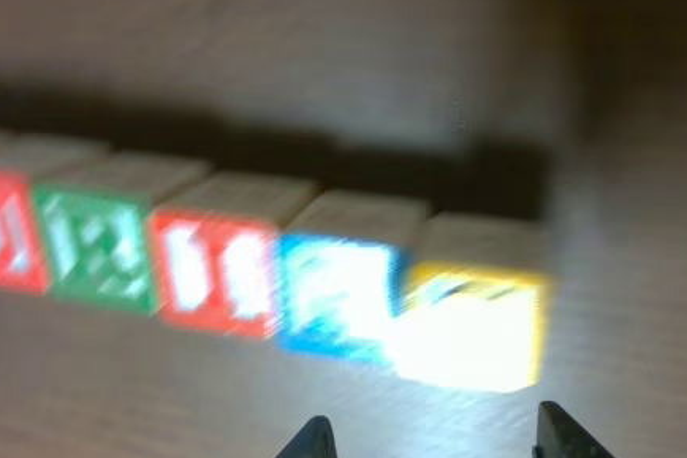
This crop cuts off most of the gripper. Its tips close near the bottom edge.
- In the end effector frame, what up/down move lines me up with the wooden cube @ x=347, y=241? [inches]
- 1.2 inches up
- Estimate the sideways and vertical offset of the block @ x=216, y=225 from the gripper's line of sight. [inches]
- 1.8 inches left / 1.2 inches up
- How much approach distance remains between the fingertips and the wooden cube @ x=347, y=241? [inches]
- about 1.2 inches
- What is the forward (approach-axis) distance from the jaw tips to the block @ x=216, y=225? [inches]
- about 1.4 inches
